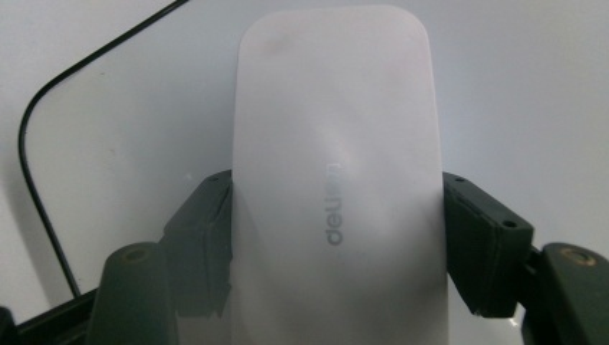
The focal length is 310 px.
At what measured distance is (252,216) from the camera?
8.7cm

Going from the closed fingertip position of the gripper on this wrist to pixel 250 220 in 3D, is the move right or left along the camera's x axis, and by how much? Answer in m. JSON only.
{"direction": "left", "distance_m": 0.024}

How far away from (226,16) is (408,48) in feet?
0.894

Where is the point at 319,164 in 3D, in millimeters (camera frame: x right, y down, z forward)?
(5, -2, 88)

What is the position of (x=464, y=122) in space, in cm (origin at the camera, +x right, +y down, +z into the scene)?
(9.3, -2.9, 17.8)

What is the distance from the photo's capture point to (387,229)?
8.4 cm

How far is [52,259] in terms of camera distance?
0.144 metres

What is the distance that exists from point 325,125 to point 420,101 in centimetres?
2.9

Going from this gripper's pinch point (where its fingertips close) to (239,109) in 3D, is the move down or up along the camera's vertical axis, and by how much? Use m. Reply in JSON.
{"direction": "up", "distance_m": 0.027}

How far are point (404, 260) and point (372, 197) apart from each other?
19 mm

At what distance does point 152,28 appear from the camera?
0.811 feet

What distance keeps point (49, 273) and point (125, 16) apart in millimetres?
195

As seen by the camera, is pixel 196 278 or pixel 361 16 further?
pixel 361 16

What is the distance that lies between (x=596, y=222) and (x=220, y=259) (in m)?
0.194

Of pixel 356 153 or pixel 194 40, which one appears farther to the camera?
pixel 194 40

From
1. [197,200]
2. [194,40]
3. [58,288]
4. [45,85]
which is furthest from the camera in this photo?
[194,40]

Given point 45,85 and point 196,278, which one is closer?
point 196,278

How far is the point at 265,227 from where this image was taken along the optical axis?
87 millimetres

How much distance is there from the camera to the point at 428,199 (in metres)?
0.085

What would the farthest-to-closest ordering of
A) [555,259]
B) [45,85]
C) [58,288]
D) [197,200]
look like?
[45,85] > [58,288] > [197,200] > [555,259]

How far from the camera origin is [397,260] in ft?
0.272

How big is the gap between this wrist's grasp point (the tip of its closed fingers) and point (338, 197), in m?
0.026

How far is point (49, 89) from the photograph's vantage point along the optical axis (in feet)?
0.588

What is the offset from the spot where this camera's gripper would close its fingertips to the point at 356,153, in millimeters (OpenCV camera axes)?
(6, -14, -24)

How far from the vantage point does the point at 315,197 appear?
0.087 meters

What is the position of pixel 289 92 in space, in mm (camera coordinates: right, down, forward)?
(-4, -24, 93)

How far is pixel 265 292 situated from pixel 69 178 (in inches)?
5.54
